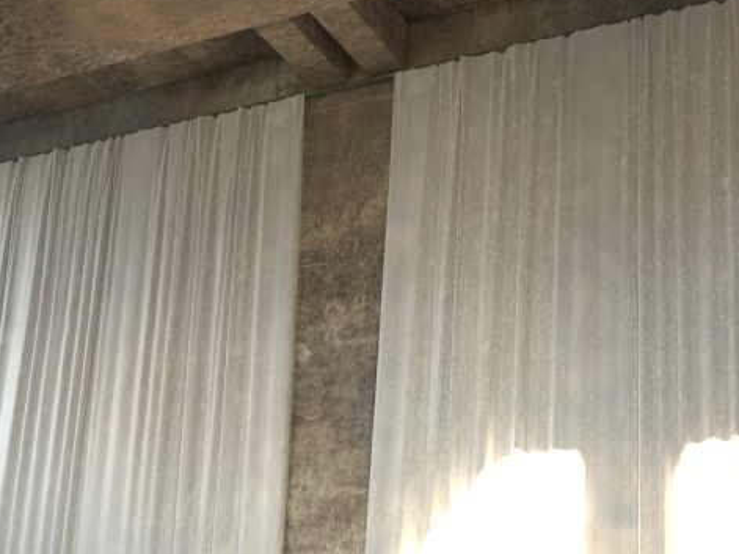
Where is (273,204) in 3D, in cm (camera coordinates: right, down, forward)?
(-104, -78, 1494)

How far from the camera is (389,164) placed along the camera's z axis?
1465 cm

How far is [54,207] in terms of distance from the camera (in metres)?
16.4

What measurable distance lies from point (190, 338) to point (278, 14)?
9.93m

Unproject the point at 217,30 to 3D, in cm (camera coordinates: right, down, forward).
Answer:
(-57, -92, 517)

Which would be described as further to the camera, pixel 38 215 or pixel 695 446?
pixel 38 215

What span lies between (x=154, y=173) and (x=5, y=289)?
238cm

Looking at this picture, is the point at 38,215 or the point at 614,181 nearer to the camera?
the point at 614,181

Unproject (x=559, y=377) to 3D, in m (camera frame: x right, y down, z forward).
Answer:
(1.70, 0.92, 12.70)

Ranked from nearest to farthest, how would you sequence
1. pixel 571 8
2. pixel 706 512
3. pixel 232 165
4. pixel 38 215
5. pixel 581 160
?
1. pixel 706 512
2. pixel 581 160
3. pixel 571 8
4. pixel 232 165
5. pixel 38 215

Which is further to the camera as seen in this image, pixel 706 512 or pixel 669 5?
pixel 669 5

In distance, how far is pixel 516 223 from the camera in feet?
44.5

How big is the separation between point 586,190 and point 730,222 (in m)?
1.41

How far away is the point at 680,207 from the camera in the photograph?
12.8 meters

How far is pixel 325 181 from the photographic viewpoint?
14.9m

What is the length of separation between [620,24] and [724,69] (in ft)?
3.86

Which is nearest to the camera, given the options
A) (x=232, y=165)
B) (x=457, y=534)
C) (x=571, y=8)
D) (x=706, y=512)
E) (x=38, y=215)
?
(x=706, y=512)

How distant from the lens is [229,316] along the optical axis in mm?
14591

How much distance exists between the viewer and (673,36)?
13.5 m

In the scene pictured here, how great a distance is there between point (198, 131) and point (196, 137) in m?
0.08

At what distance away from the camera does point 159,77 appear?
1644 cm

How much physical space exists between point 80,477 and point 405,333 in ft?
13.3

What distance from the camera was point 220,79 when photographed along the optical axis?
16196 mm
